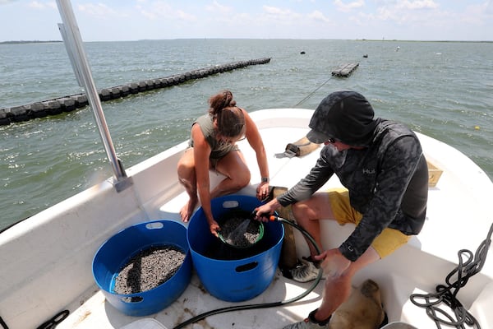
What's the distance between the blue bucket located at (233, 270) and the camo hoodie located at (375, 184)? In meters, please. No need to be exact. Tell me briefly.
The distance is about 0.8 m.
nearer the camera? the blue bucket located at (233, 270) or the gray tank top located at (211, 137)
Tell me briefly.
The blue bucket sits closer.
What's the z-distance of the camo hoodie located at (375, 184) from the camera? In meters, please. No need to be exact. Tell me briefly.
Depth: 1.3 m.
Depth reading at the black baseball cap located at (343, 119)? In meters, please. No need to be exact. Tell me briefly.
1.2 m or so.
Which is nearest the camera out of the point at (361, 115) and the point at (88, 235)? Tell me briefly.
The point at (361, 115) is nearer.
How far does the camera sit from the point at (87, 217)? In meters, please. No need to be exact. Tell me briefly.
1.7 m or so.
